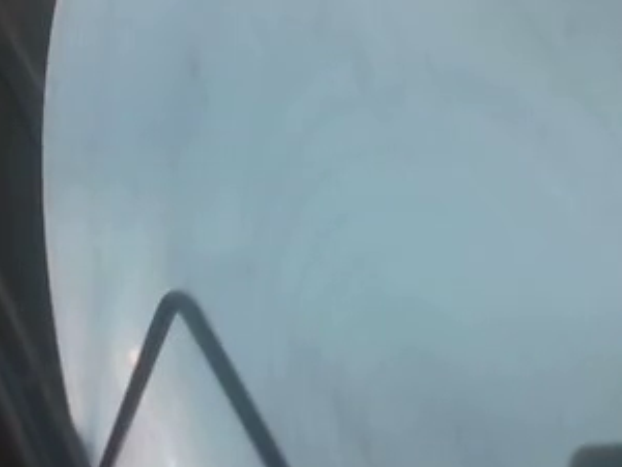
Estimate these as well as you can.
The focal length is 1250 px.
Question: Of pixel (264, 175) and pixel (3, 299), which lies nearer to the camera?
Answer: Pixel (264, 175)

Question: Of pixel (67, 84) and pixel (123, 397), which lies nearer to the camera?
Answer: Pixel (67, 84)

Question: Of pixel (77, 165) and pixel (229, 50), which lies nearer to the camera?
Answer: Pixel (229, 50)

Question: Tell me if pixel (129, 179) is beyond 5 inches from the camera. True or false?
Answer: True

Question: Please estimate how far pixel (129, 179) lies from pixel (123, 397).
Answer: 1.9 inches

